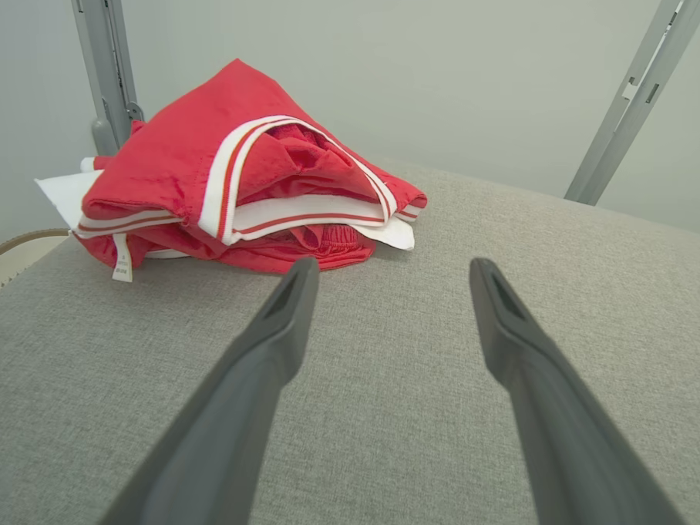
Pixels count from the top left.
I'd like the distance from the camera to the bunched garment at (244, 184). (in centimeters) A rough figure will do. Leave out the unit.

23

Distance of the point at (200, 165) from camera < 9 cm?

no

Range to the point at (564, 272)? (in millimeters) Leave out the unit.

332

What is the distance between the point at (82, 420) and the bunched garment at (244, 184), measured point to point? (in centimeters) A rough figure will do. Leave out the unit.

15

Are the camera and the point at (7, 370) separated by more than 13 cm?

yes

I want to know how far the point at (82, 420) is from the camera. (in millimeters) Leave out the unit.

208

